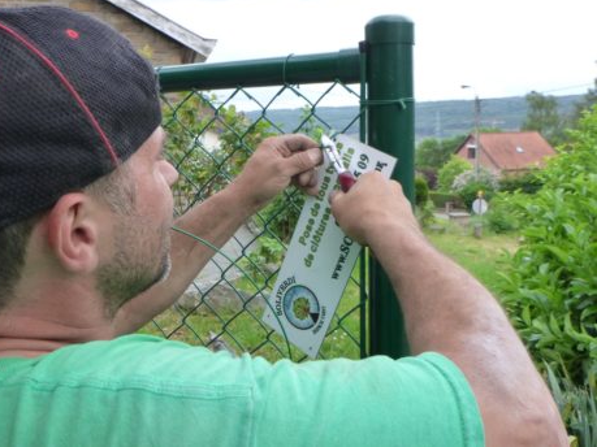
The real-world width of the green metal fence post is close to five centimetres.
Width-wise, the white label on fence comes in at eight centimetres.
